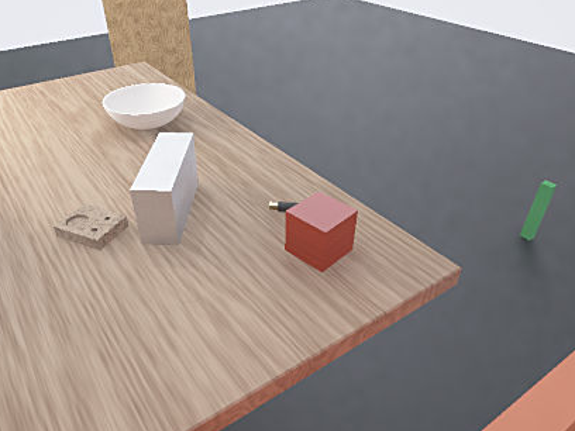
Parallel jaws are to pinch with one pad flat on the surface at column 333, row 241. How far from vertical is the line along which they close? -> 90 degrees.
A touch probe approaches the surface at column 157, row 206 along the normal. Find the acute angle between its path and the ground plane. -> 0 degrees.
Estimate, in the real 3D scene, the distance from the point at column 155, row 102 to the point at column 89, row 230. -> 16.7in.
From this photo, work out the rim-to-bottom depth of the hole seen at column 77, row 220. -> 0.2in.
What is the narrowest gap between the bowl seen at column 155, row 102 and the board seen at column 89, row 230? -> 9.2in.
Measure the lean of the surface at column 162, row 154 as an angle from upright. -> 90 degrees.
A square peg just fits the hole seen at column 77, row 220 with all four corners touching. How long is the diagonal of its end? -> 1.2in.
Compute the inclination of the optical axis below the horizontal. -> 35 degrees.
